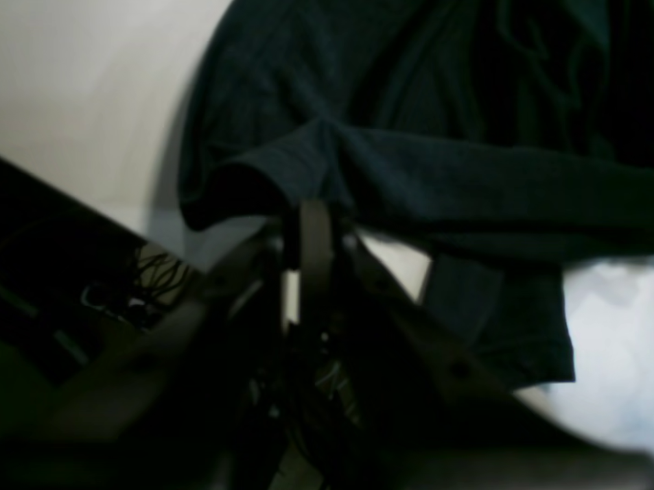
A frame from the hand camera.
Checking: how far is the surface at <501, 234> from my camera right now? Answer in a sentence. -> Its depth is about 185 mm.
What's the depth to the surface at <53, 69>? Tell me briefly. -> Roughly 135 mm.
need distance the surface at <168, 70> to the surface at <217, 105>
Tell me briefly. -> About 26 mm, straight-line.
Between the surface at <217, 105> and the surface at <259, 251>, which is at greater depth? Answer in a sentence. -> The surface at <217, 105> lies farther out.
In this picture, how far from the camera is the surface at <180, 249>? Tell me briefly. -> Around 147 mm.
